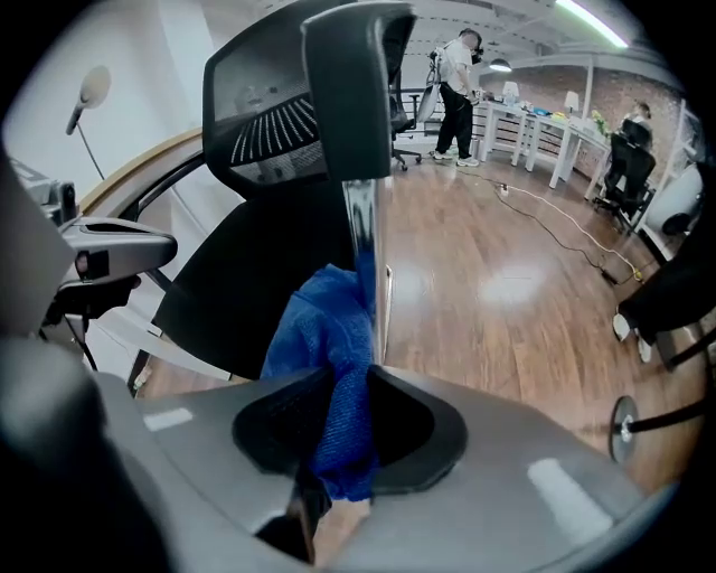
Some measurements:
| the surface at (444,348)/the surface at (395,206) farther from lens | The surface at (395,206) |
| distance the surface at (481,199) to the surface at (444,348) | 118.3 centimetres |
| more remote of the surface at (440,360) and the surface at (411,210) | The surface at (411,210) |
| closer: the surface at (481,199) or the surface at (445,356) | The surface at (445,356) |
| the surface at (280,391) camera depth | 6.1 centimetres |
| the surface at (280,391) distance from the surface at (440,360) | 58.2 centimetres |
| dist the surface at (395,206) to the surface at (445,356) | 99.3 centimetres |
